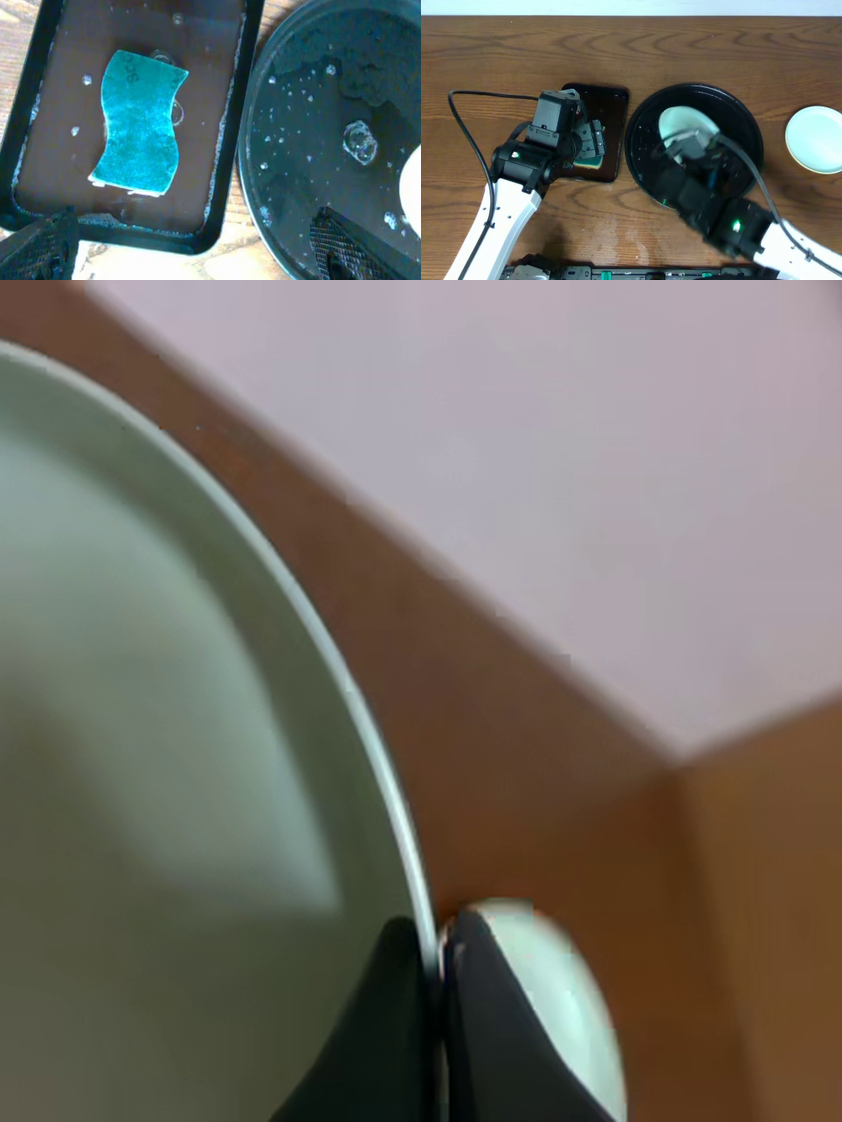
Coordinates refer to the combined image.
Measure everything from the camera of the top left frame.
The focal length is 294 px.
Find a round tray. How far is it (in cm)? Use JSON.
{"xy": [329, 100], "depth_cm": 32.3}
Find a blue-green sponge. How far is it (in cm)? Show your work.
Position in the image: (138, 127)
Endpoints: (131, 191), (148, 57)
Size in the image = sqrt((148 - 131)^2 + (191 - 57)^2) = 135 px
Real size: about 11.7 cm
Distance from the camera = focal length * real size / size in the image = 294 * 11.7 / 135 = 25.5 cm
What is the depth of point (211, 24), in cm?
29.8
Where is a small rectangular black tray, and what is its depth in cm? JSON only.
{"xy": [18, 154], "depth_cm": 24.7}
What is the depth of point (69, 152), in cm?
26.0
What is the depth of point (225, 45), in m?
0.300
